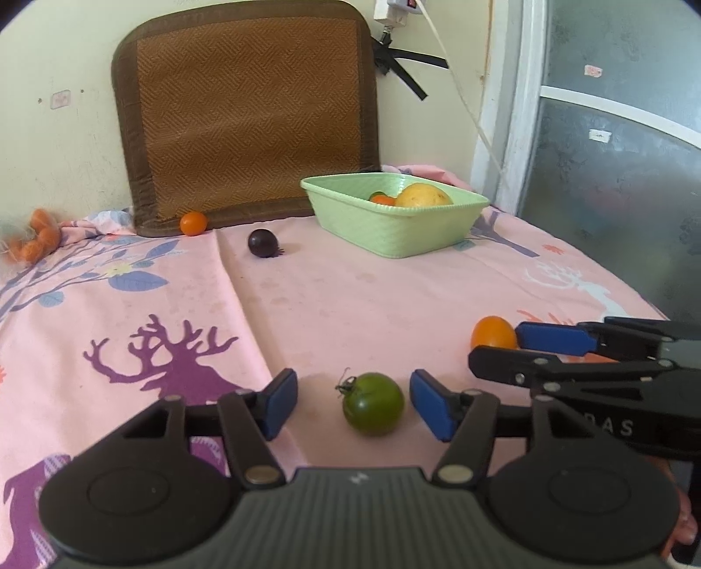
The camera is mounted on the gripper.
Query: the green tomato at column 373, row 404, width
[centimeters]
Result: 2.8 cm
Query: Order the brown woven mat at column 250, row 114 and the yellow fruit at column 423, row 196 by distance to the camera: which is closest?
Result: The yellow fruit
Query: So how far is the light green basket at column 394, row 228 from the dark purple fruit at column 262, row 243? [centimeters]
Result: 11.8 cm
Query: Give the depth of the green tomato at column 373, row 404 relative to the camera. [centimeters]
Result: 13.4 cm
